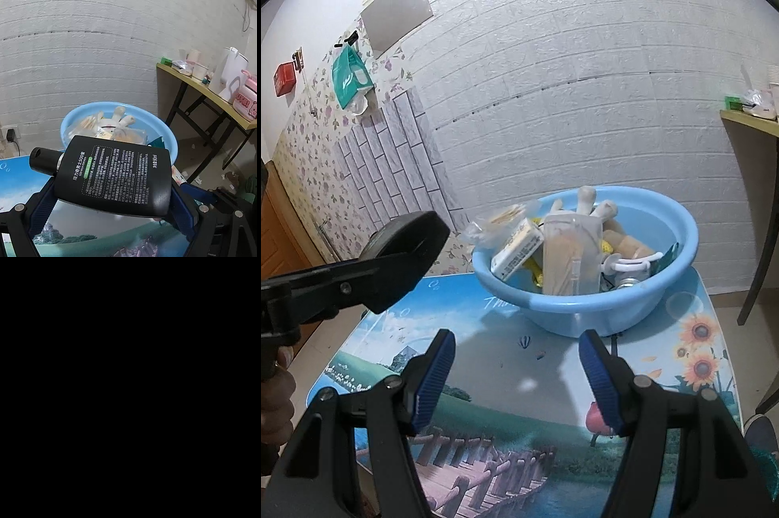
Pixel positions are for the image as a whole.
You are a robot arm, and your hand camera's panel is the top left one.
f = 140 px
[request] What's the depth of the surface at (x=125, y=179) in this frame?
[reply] 0.092 metres.
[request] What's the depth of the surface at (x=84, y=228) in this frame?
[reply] 0.190 metres.
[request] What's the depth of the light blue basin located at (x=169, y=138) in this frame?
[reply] 0.325 metres.
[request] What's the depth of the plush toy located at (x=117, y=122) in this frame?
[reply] 0.296 metres.
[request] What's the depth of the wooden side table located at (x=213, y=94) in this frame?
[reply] 0.467 metres.
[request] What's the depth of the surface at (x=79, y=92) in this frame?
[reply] 0.666 metres.
